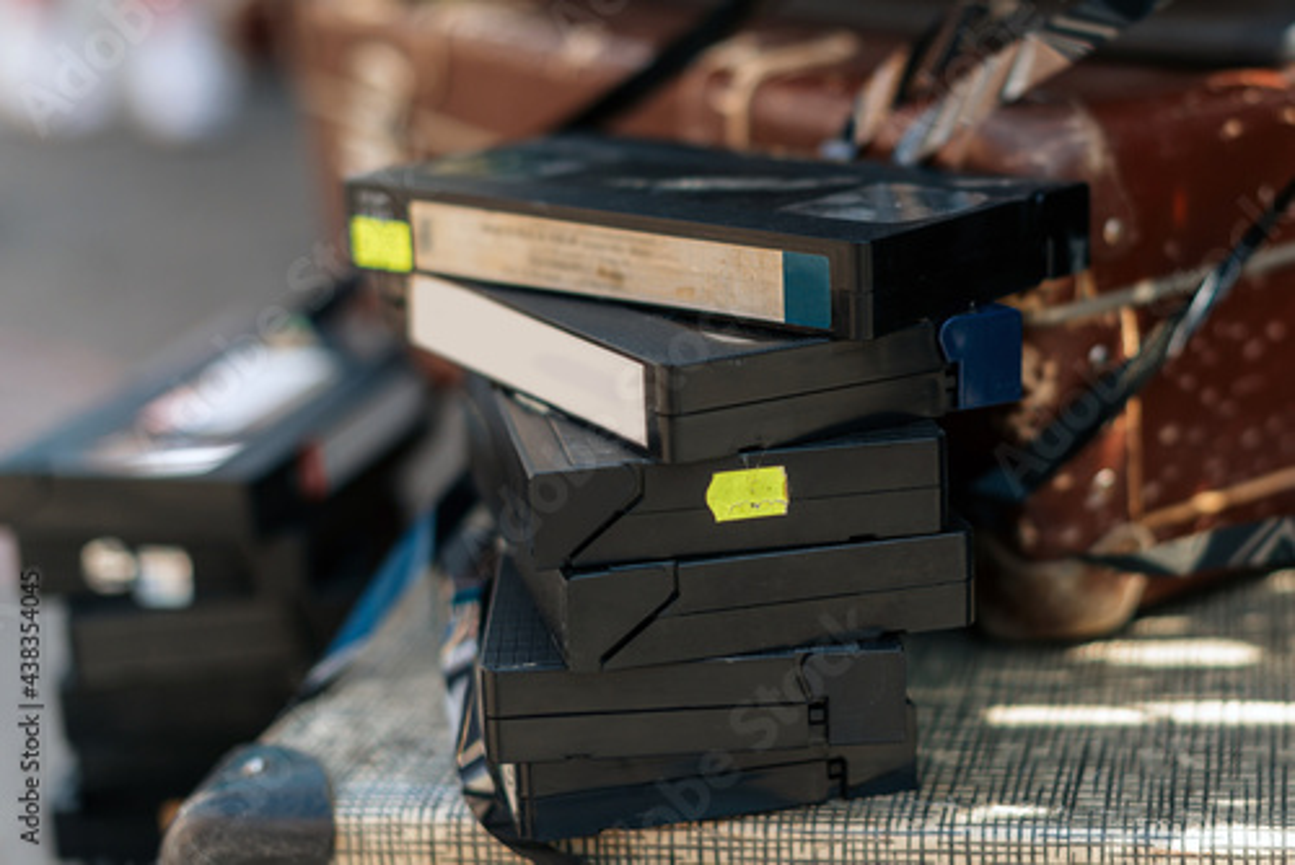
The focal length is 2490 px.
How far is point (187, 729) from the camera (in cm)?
87.6
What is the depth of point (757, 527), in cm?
65.9
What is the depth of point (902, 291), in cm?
64.4
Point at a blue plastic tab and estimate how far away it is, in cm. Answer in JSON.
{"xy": [985, 356], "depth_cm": 67.1}
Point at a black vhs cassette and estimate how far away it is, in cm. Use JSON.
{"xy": [723, 229], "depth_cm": 66.0}
